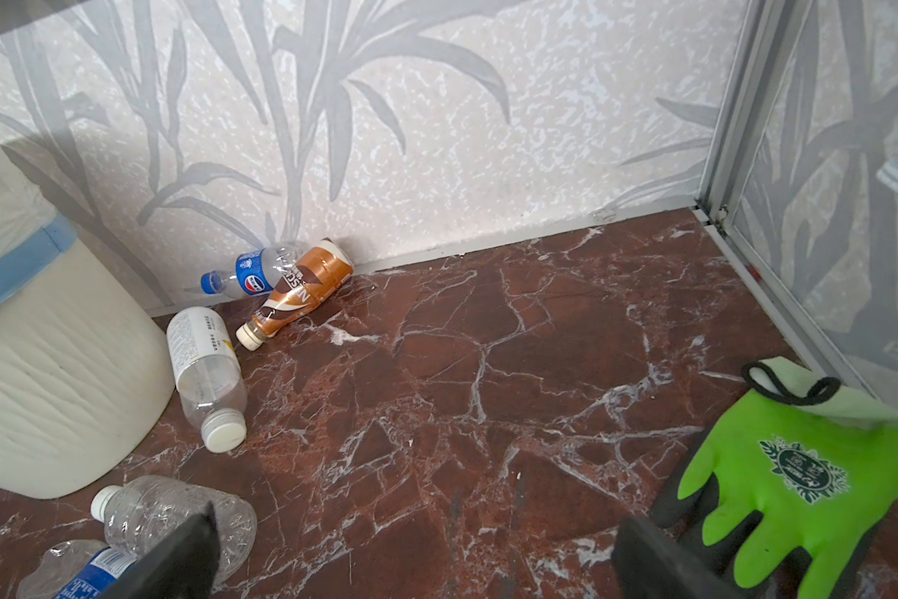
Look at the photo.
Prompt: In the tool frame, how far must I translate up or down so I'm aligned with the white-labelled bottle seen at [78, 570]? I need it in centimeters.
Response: Down: 26.2 cm.

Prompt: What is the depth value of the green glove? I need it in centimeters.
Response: 27.3 cm.

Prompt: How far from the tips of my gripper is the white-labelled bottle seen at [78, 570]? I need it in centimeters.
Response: 41.7 cm.

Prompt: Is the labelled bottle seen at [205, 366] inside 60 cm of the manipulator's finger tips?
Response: Yes.

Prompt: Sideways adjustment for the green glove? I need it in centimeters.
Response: Right: 28.4 cm.

